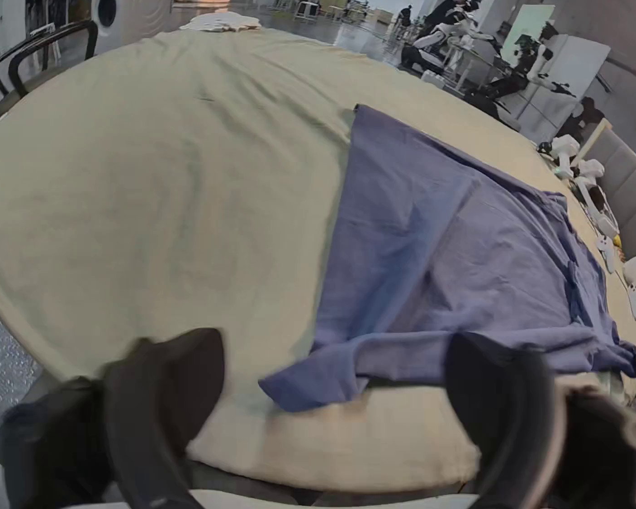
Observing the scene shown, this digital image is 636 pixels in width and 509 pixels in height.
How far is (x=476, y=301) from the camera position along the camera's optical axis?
0.750 feet

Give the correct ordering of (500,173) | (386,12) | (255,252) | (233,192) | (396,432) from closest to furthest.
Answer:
1. (396,432)
2. (255,252)
3. (233,192)
4. (500,173)
5. (386,12)

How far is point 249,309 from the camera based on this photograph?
0.183 metres

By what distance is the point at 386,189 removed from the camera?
0.964 feet

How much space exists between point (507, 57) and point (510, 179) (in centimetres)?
329.4

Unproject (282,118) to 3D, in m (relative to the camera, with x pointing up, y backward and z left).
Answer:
(0.193, -0.331, 0.055)

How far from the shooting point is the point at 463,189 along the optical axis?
0.322 meters

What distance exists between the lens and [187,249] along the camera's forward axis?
0.194 m

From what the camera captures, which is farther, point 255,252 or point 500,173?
point 500,173

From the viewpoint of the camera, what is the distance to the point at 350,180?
28.6 cm

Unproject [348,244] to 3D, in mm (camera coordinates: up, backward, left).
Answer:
(9, -235, -28)

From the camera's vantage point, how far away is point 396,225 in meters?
0.263

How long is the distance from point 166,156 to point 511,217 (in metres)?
0.500

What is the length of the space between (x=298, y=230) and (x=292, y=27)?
4707 millimetres

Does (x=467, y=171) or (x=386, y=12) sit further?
(x=386, y=12)

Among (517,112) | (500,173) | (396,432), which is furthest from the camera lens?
(517,112)

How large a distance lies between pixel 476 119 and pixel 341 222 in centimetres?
80.6

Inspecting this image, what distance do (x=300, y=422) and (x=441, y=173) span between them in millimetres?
377

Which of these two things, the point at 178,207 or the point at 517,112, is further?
the point at 517,112

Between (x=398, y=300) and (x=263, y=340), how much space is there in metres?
0.109

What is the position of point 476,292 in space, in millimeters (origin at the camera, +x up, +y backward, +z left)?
(-45, -237, -166)

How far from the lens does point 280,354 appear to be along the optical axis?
0.563 ft

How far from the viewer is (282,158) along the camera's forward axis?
0.927ft
